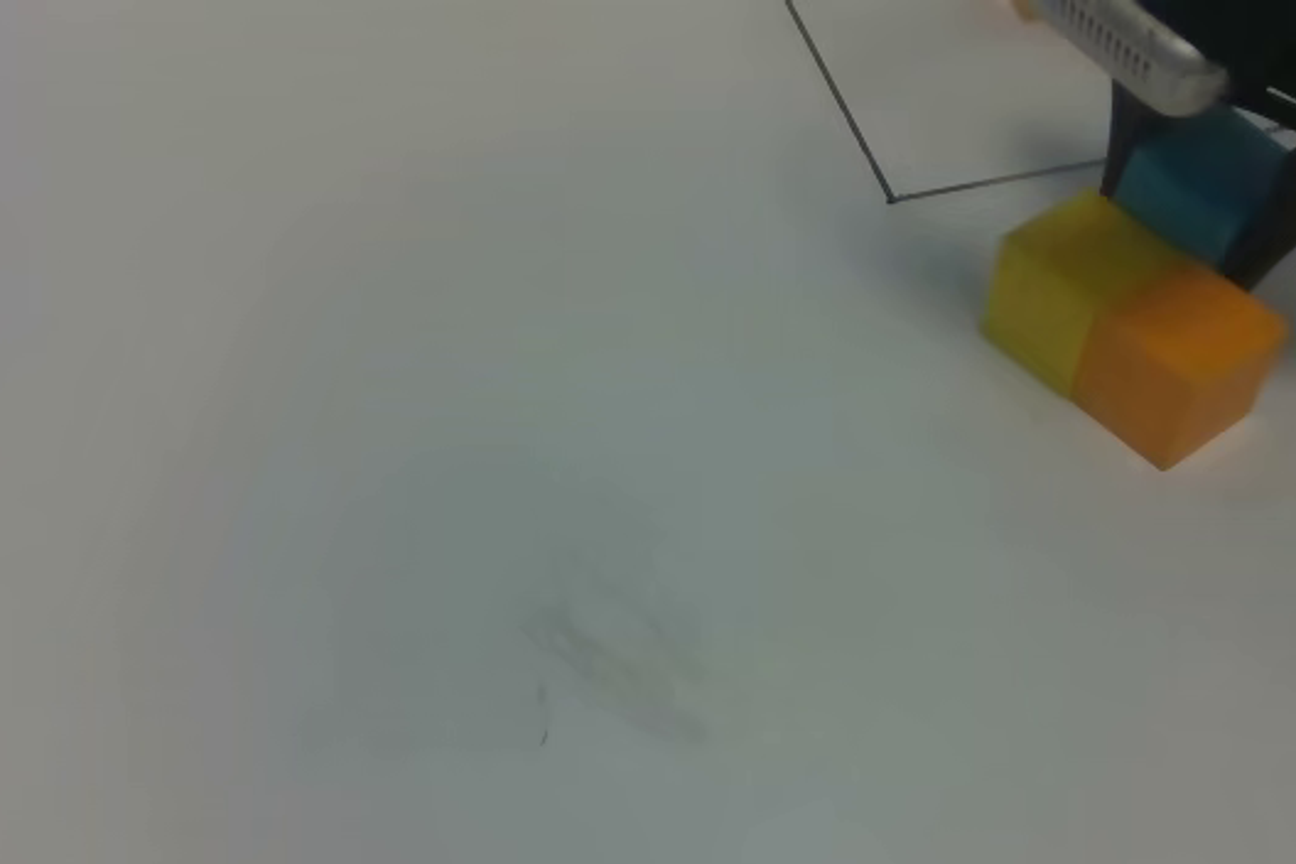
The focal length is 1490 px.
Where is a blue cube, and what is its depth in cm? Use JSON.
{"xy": [1201, 177], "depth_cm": 39.8}
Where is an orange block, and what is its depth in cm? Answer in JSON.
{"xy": [1179, 357], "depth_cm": 39.5}
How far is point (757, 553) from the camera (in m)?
0.401
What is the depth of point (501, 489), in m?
0.417
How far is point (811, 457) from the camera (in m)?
0.420
